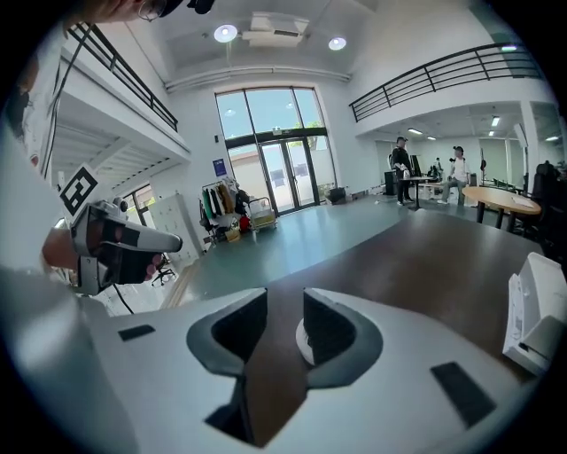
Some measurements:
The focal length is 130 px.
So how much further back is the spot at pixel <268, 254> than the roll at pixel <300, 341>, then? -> Roughly 2.02 m farther from the camera.
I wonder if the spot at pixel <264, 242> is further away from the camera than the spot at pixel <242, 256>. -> yes
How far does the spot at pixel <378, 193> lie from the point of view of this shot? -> Approximately 4.71 m.
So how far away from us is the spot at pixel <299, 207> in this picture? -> Somewhere near 4.58 m.
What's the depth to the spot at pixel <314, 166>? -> 4.45 m.
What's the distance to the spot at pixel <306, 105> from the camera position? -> It's 3.81 m away.
